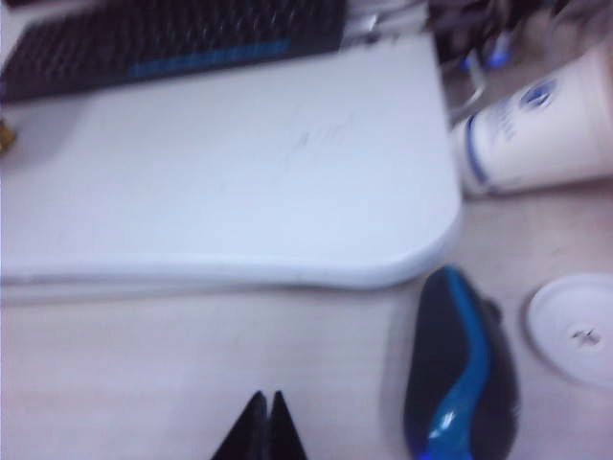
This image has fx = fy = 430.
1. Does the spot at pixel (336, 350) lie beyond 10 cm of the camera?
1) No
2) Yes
2)
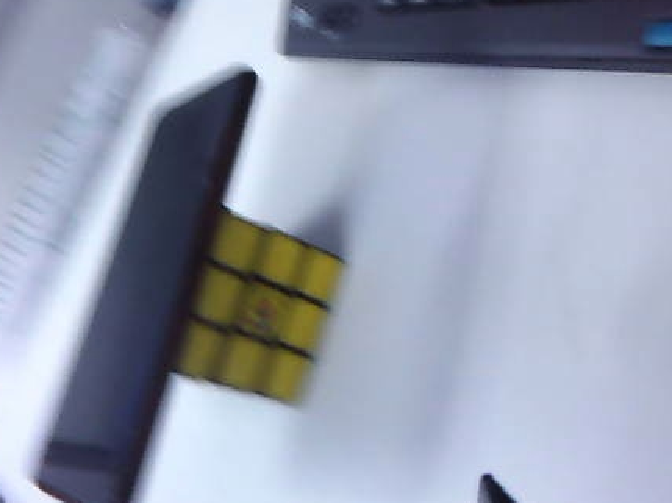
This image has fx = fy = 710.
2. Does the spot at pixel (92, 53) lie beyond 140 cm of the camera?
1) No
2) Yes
1)
